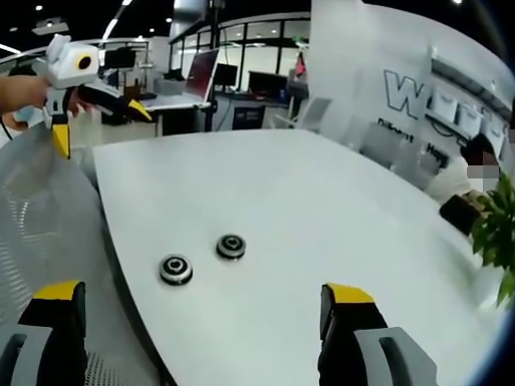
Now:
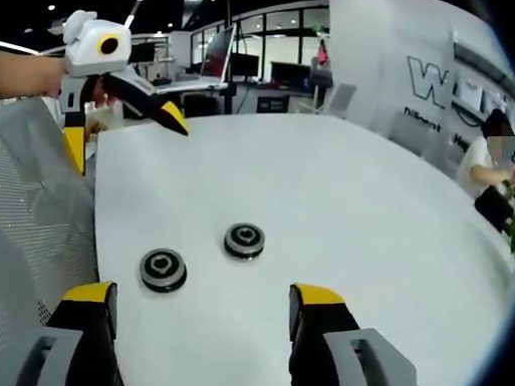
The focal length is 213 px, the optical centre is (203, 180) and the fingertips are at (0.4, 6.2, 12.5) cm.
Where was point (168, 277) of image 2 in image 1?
[180, 275]
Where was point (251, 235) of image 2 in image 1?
[236, 242]
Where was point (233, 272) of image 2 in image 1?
[226, 271]
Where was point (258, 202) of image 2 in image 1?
[239, 215]
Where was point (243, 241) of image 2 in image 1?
[230, 247]
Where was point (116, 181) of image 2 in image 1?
[116, 193]
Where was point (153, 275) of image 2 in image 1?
[169, 272]
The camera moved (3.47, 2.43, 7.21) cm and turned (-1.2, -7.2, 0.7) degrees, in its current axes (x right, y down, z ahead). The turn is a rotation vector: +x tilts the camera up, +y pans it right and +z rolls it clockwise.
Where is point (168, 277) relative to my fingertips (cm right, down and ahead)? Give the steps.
In image 1: (180, 275)
Lens distortion: small
Without the rotation = (180, 275) rotated by (1.2, 7.2, -0.7) degrees = (208, 269)
Disparity in x = 208 - 168 = 40 px
Pixels from centre = 208 - 203 = 5 px
Depth = (focal length * move right - pixels from centre * move ahead) / disparity = (213 * 3.47 - 5 * 7.21) / 40 = (739.11 - 36.05) / 40 = 703.06 / 40 = 17.6 cm
Right of the camera ≈ -3.1 cm
Down from the camera ≈ 8.8 cm
From the fingertips = (right, down, depth) - fingertips = (-3.1, 8.8, 17.6) - (0.4, 6.2, 12.5) = (-3.5, 2.6, 5.1) cm
Is that point where the fingertips would close? no
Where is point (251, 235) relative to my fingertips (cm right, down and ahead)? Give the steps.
In image 1: (236, 242)
Lens distortion: small
Without the rotation = (236, 242) rotated by (1.2, 7.2, -0.7) degrees = (265, 238)
Disparity in x = 265 - 251 = 14 px
Pixels from centre = 265 - 203 = 62 px
Depth = (focal length * move right - pixels from centre * move ahead) / disparity = (213 * 3.47 - 62 * 7.21) / 14 = (739.11 - 447.02) / 14 = 292.09 / 14 = 20.9 cm
Right of the camera ≈ 4.9 cm
Down from the camera ≈ 5.6 cm
From the fingertips = (right, down, depth) - fingertips = (4.9, 5.6, 20.9) - (0.4, 6.2, 12.5) = (4.5, -0.6, 8.4) cm
Is that point where the fingertips would close? no
